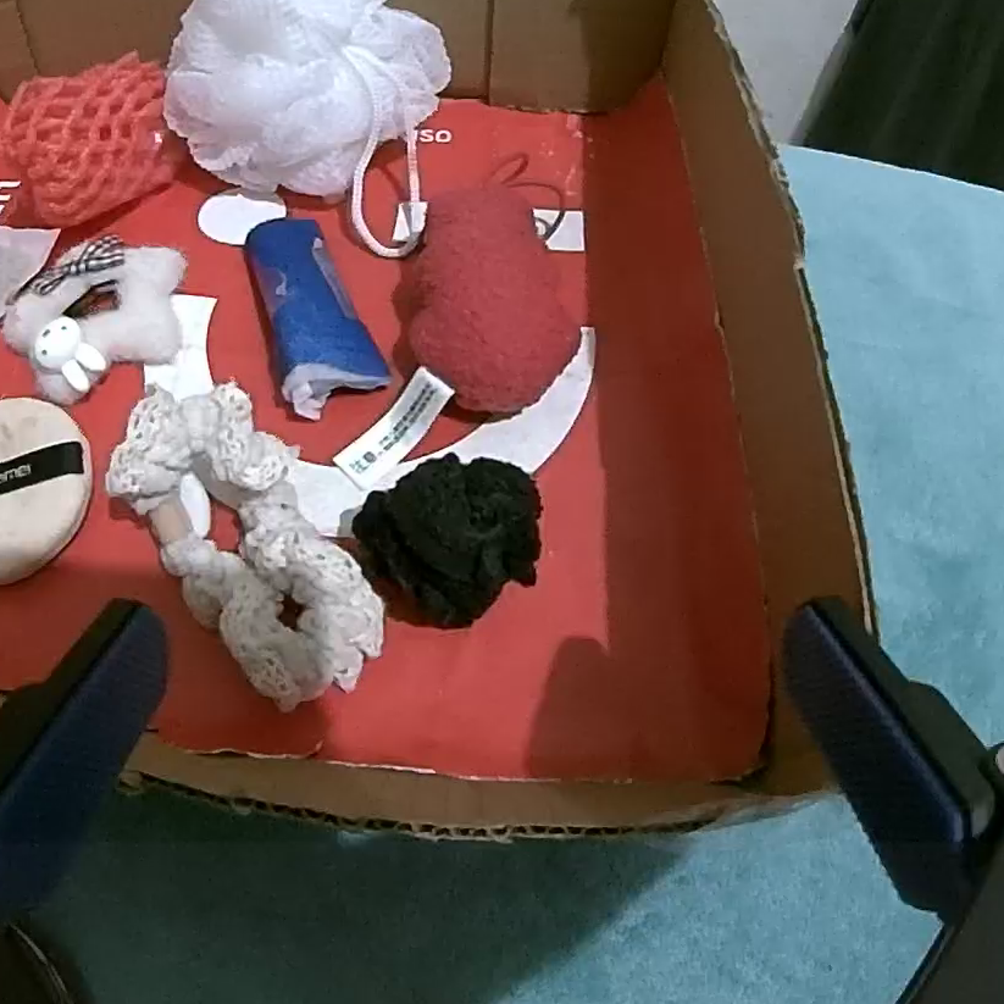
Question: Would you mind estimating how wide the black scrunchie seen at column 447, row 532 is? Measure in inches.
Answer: 1.5 inches.

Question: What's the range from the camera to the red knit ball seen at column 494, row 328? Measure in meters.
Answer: 0.192 meters.

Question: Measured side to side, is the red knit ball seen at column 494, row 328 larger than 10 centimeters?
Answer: No.

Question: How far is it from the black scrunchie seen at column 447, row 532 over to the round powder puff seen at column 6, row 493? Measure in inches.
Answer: 4.7 inches.

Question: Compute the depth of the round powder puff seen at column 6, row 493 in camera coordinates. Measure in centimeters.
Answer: 16.9 centimeters.

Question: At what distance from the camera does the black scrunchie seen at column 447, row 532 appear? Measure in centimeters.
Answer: 14.8 centimeters.

